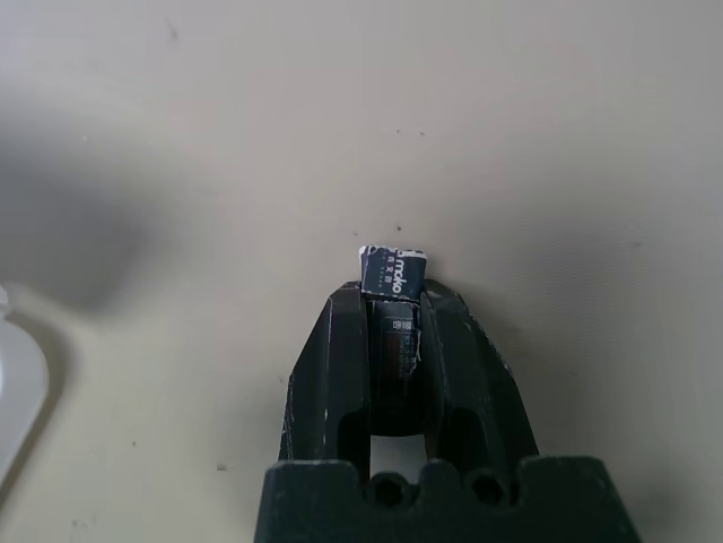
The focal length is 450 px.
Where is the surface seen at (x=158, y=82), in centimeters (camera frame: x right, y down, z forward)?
(-6.2, -6.0, 14.0)

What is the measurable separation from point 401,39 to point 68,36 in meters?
0.110

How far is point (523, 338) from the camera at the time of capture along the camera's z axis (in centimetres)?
11.6

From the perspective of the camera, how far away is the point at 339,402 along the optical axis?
0.078 m

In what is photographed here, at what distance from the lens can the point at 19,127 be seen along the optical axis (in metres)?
0.140

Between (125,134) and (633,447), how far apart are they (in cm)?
16.7

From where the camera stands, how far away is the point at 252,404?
119 millimetres

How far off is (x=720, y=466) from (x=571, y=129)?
0.309 feet

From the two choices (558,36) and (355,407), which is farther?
(558,36)

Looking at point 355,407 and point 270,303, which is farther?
point 270,303

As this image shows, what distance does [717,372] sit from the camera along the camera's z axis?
111mm

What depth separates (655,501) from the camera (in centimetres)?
10.6

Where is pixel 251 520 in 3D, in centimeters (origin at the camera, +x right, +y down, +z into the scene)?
(-2.6, 6.4, 11.3)

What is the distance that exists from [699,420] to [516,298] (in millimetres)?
53

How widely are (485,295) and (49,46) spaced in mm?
160

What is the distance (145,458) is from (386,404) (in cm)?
6.8

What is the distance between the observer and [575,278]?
4.67 inches

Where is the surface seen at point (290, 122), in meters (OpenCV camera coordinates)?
(-0.019, -0.044, 0.134)

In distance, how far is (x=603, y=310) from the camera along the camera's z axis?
0.381 ft

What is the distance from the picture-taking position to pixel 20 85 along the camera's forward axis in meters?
0.143

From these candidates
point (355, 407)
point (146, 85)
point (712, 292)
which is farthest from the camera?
point (146, 85)

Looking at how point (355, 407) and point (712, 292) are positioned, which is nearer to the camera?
point (355, 407)

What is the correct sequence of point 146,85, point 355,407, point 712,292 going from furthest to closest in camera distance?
1. point 146,85
2. point 712,292
3. point 355,407
